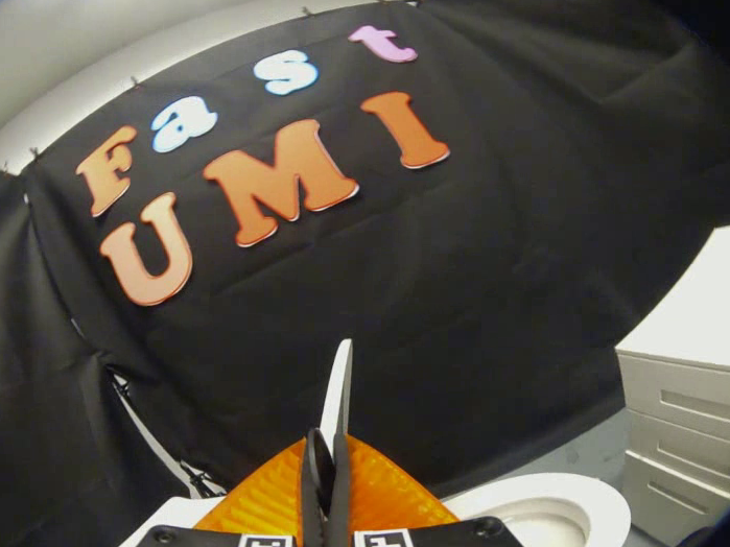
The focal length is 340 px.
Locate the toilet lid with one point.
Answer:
[336, 389]

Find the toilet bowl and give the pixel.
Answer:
(585, 507)

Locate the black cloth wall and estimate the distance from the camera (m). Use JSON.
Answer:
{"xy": [483, 309], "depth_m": 0.992}

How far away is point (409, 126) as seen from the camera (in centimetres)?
99.0

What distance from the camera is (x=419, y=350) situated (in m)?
0.983

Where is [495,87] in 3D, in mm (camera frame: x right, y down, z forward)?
(493, -781, 1004)

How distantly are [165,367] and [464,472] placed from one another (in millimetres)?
1172

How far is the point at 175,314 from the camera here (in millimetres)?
975

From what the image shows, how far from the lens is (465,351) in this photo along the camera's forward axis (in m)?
0.989

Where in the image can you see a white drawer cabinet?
[700, 424]

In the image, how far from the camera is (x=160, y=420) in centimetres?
102.3

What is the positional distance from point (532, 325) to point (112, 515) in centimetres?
148.5

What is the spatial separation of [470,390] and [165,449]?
1178 mm

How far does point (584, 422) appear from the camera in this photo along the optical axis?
98.8 centimetres

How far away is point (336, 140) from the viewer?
977 mm

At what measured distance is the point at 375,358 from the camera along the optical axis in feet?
3.210

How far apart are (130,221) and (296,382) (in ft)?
2.732

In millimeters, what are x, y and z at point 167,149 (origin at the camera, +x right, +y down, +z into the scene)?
(-648, -504, 955)
